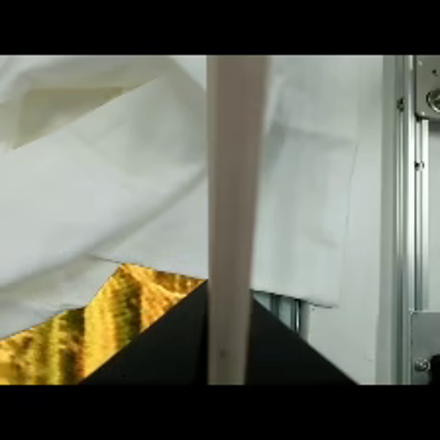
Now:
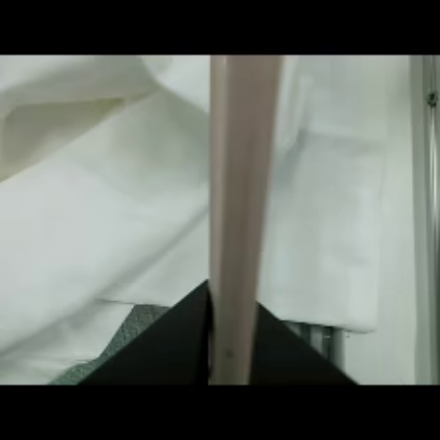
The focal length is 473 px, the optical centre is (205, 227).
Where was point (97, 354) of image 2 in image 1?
[84, 303]
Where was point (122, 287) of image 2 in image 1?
[110, 247]
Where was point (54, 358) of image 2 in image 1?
[47, 302]
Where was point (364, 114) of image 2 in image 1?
[337, 114]
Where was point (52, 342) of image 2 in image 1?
[46, 288]
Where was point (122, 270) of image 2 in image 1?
[111, 231]
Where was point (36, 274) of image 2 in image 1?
[37, 227]
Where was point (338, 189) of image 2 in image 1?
[310, 178]
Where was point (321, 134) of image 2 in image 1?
[296, 129]
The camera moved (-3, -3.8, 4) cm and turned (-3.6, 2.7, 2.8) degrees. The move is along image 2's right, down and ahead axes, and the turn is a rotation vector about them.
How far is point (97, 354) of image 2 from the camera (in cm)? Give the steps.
In image 1: (84, 303)
Lens distortion: small
Without the rotation = (84, 303) rotated by (3.6, -2.7, -2.8) degrees = (64, 280)
Shift in y = 280 - 354 = -74 px
Pixels from centre = 280 - 227 = 53 px
Depth = (focal length × move down - pixels from centre × move ahead) / shift = (473 × (-3.8) - 53 × 4) / (-74) = (-1797.4 - 212) / (-74) = -2009.4 / (-74) = 27.2 cm
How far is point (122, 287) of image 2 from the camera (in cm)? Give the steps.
In image 1: (110, 247)
Lens distortion: small
Without the rotation = (110, 247) rotated by (3.6, -2.7, -2.8) degrees = (87, 223)
Shift in y = 223 - 287 = -64 px
Pixels from centre = 223 - 227 = -4 px
Depth = (focal length × move down - pixels from centre × move ahead) / shift = (473 × (-3.8) - (-4) × 4) / (-64) = (-1797.4 - (-16)) / (-64) = -1781.4 / (-64) = 27.8 cm
